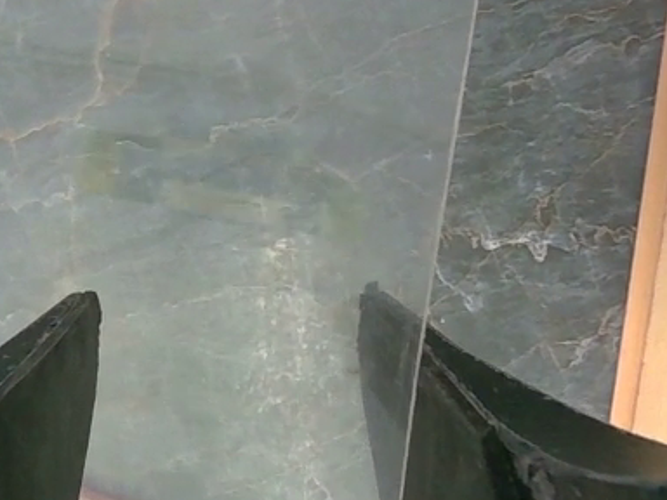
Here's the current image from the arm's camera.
<question>Can you tell how far point (167,401) is from the camera? In inches, please.</question>
<answer>11.1</answer>
<question>Can you tell how far point (146,65) is from the camera? In inches, please.</question>
<answer>10.2</answer>
<question>Can you tell how far point (485,308) is from the camera? In inches, please.</question>
<answer>9.2</answer>
<question>Can you tell how far point (233,228) is from the camera? In inches, please.</question>
<answer>10.2</answer>
<question>Can you tell how far point (7,191) is from the camera? In inches, please.</question>
<answer>11.5</answer>
